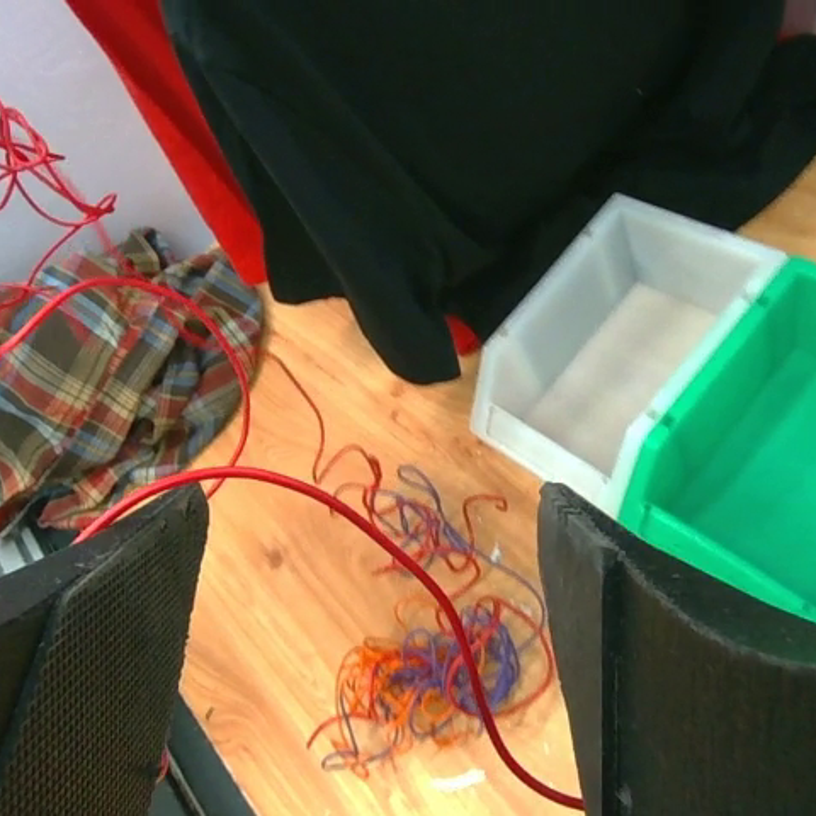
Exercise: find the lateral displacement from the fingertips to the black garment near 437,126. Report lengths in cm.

right: 2.4

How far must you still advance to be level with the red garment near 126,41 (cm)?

32.0

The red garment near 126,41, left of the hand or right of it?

left

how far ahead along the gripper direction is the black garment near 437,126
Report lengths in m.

0.296

